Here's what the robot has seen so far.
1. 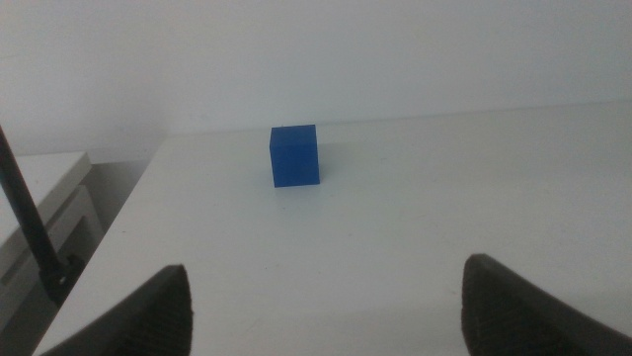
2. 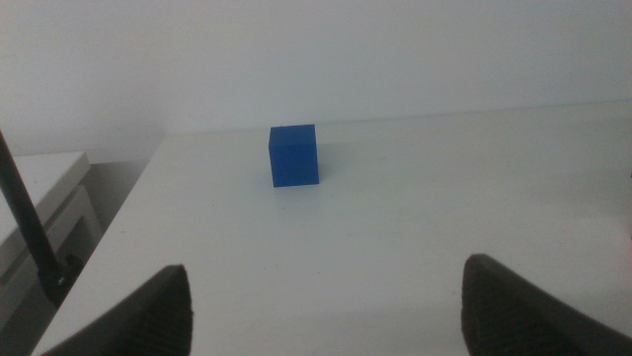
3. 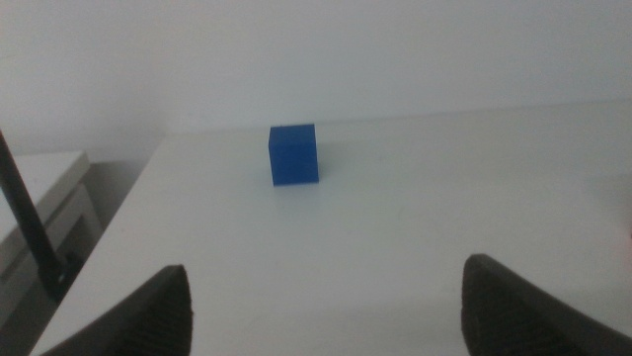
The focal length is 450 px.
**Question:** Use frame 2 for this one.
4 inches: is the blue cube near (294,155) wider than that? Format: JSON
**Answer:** {"value": false}

